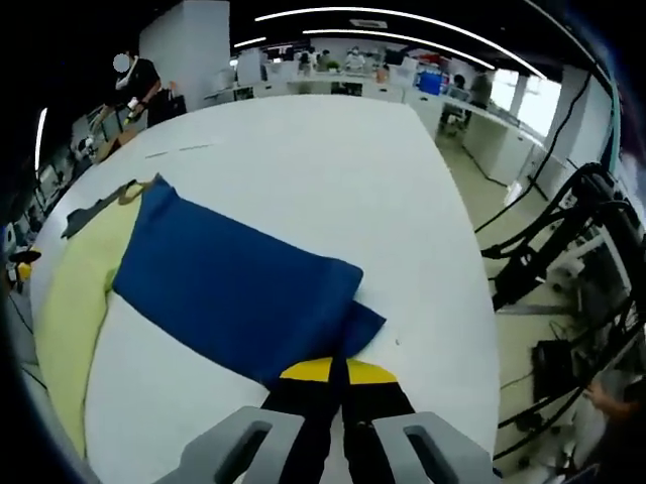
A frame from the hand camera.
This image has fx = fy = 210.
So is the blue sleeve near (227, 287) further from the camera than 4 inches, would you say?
Yep.
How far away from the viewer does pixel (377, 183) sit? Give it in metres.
Approx. 0.226 metres.
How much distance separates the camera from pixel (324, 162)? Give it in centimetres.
Approx. 25.0 centimetres.
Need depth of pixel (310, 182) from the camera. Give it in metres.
Approx. 0.224 metres.
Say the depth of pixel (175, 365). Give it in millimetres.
Approx. 107 millimetres.
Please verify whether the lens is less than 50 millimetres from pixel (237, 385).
Nope.
